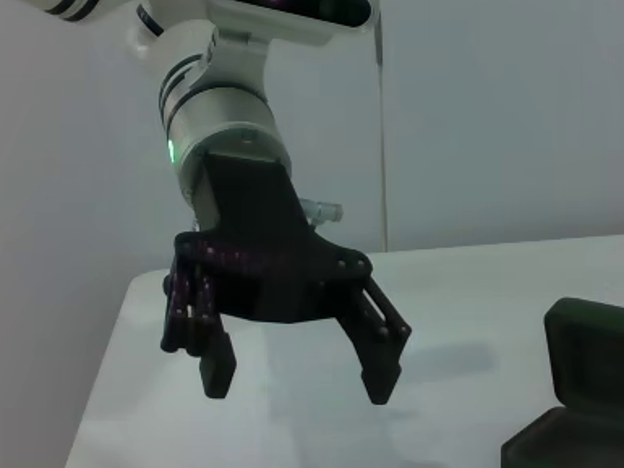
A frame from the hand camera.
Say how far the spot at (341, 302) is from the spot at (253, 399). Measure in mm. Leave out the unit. 170
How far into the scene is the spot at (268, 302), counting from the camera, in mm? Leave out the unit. 403
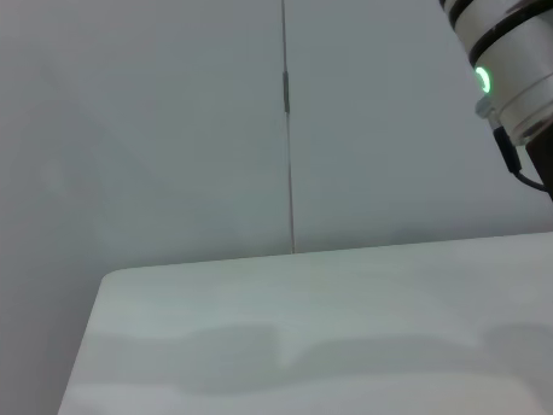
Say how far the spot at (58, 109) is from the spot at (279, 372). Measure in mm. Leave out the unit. 350
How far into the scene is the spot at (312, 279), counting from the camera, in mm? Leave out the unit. 727
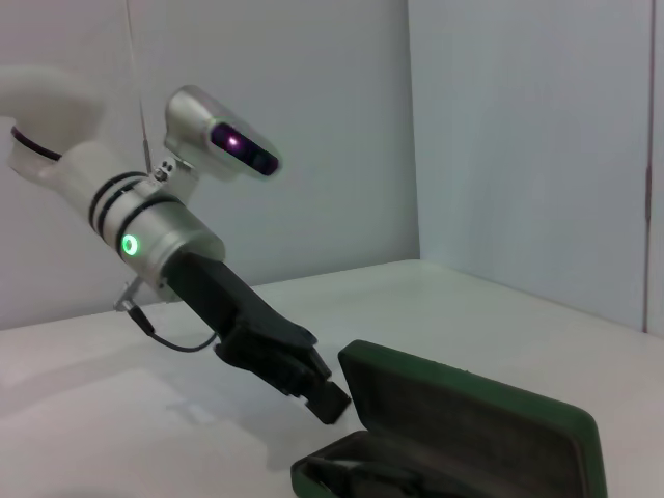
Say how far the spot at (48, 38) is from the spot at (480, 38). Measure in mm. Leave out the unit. 451
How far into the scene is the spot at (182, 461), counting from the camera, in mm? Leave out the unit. 414
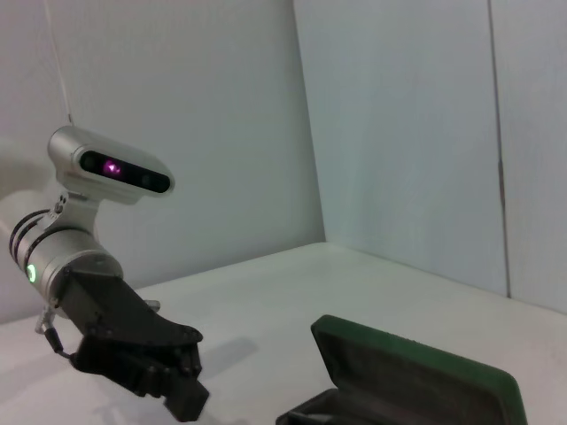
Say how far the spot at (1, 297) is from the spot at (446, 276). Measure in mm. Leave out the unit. 564
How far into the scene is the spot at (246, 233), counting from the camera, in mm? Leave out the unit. 874
